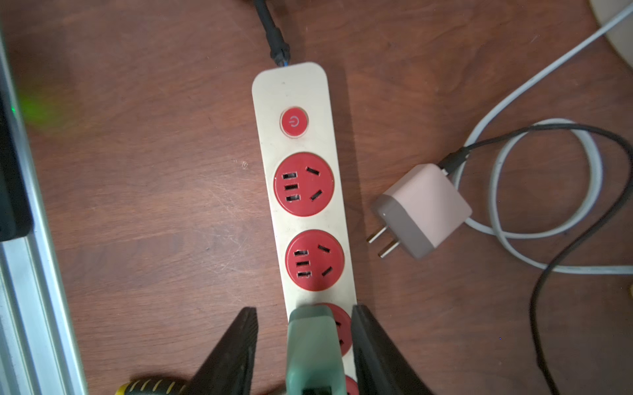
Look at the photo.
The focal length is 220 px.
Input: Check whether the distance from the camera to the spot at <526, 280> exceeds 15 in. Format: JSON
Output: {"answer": false}
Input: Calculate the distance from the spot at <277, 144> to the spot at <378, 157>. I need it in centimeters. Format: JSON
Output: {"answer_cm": 7.3}
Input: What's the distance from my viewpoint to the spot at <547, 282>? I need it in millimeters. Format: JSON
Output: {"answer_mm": 164}
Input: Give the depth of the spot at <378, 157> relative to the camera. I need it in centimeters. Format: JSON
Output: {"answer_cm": 15.6}
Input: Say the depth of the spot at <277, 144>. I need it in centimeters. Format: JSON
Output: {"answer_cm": 12.7}
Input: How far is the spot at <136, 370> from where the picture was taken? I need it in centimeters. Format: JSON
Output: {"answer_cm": 18.2}
